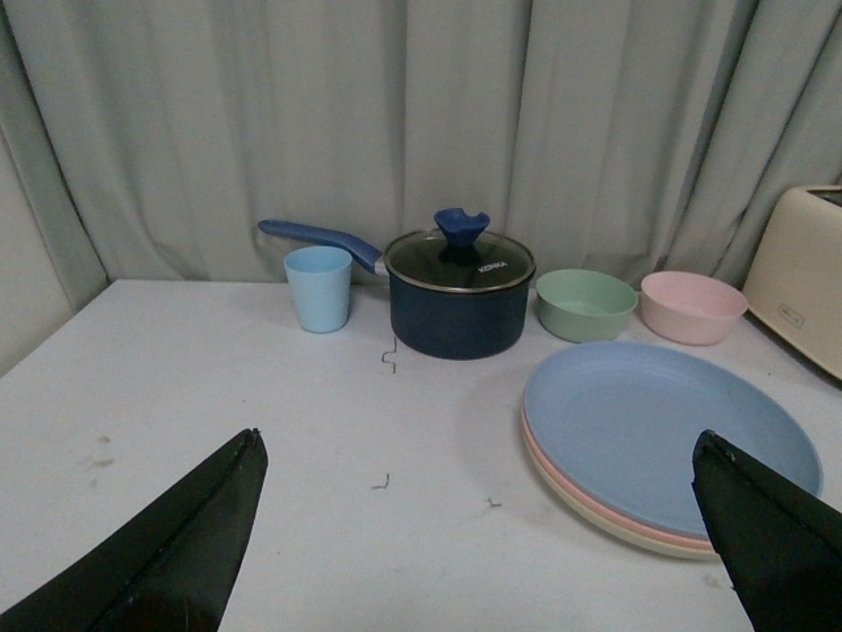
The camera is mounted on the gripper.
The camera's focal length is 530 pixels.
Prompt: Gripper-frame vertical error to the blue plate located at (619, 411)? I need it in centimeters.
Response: Down: 24.3 centimeters.

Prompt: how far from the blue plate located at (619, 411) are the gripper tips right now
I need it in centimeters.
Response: 42.5 centimeters.

